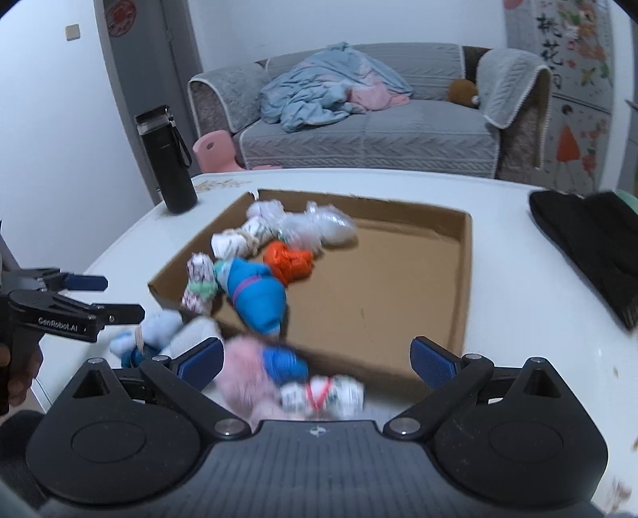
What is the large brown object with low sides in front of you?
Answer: A shallow cardboard box
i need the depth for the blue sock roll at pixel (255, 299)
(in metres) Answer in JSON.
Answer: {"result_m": 0.27}
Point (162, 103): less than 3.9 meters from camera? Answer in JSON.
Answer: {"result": true}
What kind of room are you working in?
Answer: You are in what looks like a living room, with a sofa against the wall.
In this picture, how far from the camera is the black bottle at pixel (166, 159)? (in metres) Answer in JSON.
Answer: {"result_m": 0.48}
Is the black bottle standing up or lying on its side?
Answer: Standing upright
